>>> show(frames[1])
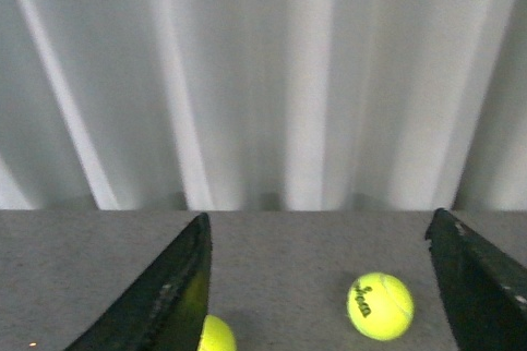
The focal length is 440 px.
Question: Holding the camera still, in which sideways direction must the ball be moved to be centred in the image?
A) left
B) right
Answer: A) left

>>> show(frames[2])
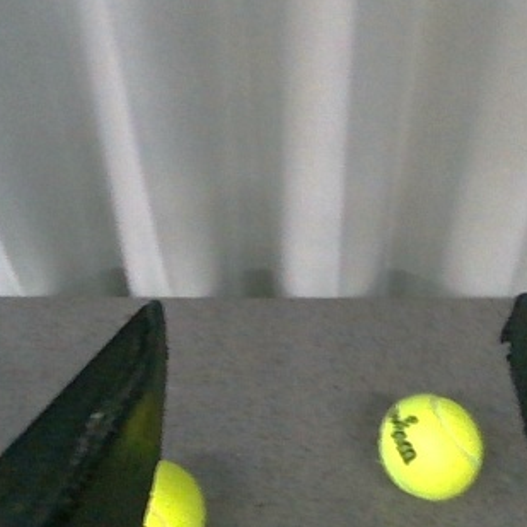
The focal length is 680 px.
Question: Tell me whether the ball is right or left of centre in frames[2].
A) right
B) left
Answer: A) right

